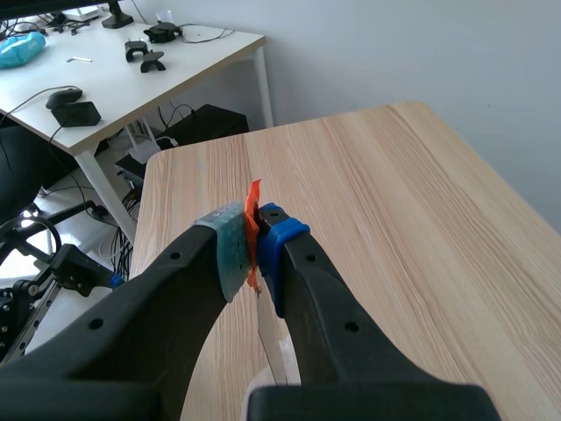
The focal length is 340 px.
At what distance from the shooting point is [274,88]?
1218 millimetres

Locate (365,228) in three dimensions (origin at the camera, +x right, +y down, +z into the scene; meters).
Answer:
(0.118, 0.030, 0.514)

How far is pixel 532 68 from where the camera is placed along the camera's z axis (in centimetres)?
73.0

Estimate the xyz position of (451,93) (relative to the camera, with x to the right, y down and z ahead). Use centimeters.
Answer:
(42.3, -29.4, 86.8)

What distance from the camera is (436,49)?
2.689 ft

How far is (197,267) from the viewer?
0.297 ft

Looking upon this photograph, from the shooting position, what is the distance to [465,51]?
788mm

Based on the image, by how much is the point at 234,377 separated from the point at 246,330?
0.06m

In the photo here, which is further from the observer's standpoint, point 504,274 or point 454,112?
point 454,112

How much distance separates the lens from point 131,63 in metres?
1.06

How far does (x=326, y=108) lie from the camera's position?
114.2cm

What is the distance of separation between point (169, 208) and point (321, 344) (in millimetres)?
567

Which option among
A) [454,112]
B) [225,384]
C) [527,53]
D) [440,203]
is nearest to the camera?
[225,384]

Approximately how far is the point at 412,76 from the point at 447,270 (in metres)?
0.64

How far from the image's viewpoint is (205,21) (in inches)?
47.00

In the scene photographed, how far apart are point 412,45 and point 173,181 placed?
66.7 centimetres

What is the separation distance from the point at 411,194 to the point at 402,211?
41mm

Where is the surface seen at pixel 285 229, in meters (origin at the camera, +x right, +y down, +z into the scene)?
(0.000, 0.006, 0.104)

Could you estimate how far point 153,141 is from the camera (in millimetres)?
1125

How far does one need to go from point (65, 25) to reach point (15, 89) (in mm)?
581

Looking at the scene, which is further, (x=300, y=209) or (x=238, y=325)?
(x=300, y=209)

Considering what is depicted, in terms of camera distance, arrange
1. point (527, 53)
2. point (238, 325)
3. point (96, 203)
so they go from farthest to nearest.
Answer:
point (96, 203)
point (527, 53)
point (238, 325)

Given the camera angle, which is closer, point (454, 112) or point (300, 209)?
point (300, 209)
